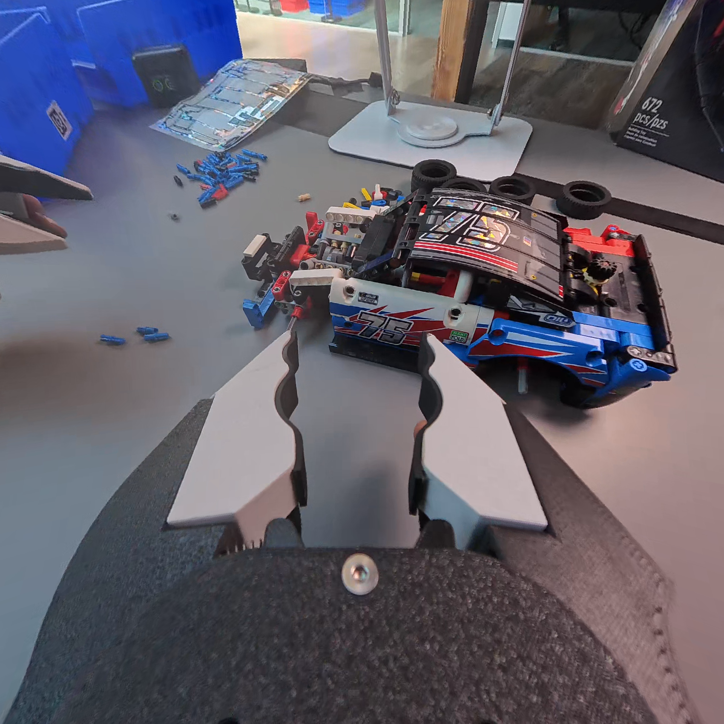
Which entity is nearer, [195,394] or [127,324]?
[195,394]

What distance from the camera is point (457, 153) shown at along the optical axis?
353 millimetres

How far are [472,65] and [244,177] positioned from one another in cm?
187.5

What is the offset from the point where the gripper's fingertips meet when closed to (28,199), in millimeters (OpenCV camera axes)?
(-206, -86, 35)

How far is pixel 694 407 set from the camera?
0.184m

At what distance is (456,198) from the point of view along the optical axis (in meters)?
0.188

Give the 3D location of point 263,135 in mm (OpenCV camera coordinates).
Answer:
(-131, -301, 404)

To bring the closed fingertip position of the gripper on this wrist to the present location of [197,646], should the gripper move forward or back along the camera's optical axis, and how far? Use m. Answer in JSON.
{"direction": "back", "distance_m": 0.111}

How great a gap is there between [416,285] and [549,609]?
161mm

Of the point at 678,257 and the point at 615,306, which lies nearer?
the point at 615,306

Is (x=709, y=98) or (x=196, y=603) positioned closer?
(x=196, y=603)

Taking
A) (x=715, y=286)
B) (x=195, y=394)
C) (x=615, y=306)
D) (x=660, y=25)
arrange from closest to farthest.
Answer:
(x=615, y=306) < (x=195, y=394) < (x=715, y=286) < (x=660, y=25)

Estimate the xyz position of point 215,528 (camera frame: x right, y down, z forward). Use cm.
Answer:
(-2.9, 3.3, 6.0)

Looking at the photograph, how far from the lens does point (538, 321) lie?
0.540 ft

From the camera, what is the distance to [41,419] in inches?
7.69

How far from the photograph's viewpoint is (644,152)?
0.340 metres

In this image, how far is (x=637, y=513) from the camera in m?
0.155

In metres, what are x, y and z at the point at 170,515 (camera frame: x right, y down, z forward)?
(-0.039, 0.031, 0.062)

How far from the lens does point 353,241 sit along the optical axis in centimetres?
22.5

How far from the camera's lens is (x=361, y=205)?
30.4 cm

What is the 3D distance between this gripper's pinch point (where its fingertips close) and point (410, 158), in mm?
302

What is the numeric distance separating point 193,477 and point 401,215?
206mm

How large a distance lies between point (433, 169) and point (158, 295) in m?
0.287

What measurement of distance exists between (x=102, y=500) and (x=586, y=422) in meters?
0.281

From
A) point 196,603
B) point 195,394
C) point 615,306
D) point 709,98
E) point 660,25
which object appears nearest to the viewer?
point 196,603

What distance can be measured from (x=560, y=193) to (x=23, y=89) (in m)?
0.566

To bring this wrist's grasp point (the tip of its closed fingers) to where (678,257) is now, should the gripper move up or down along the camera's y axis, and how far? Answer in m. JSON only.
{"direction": "up", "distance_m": 0.073}
